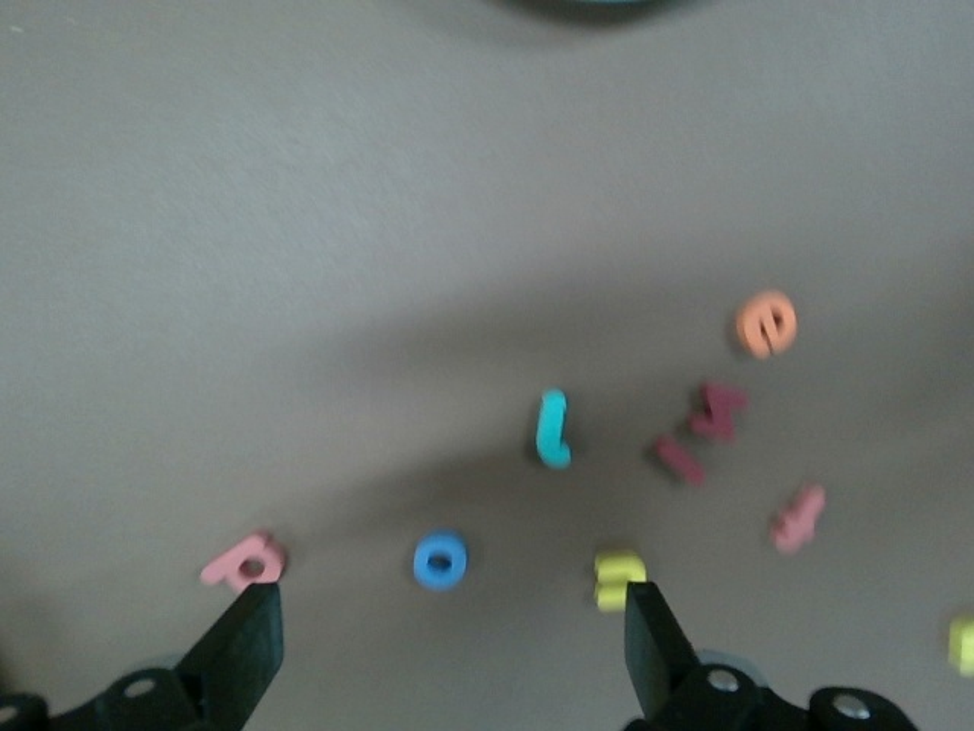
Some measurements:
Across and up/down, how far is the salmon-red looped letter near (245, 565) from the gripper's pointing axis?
Left 4.0 inches; down 1.4 inches.
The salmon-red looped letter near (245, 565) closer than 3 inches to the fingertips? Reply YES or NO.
NO.
